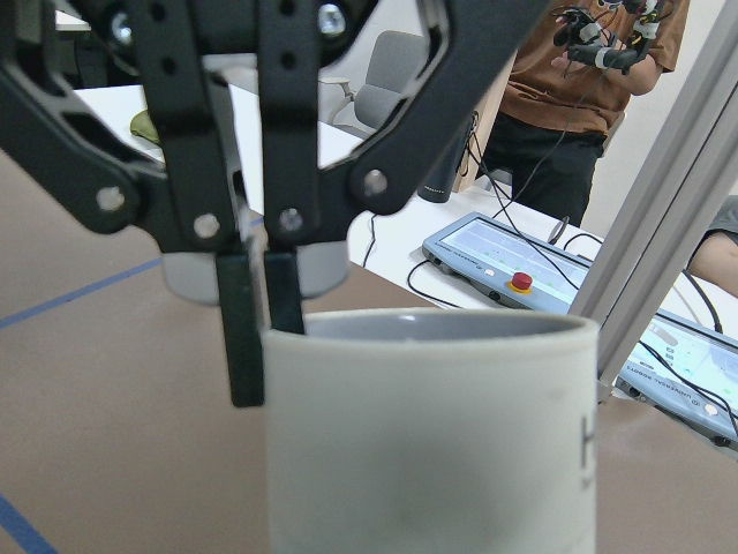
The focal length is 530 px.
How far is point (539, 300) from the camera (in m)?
0.789
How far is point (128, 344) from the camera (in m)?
0.436
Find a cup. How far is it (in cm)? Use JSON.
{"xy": [429, 429], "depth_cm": 9.1}
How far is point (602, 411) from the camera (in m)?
0.489
